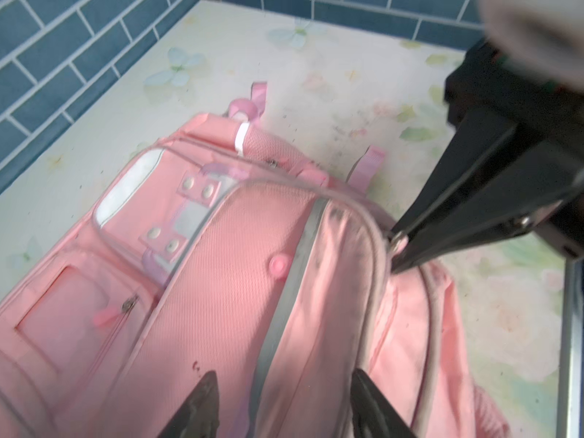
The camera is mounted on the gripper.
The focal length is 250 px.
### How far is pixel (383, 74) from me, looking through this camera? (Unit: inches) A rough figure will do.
17 inches.

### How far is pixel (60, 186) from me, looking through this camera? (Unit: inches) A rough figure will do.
14 inches.

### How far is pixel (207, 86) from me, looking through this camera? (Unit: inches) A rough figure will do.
17 inches.

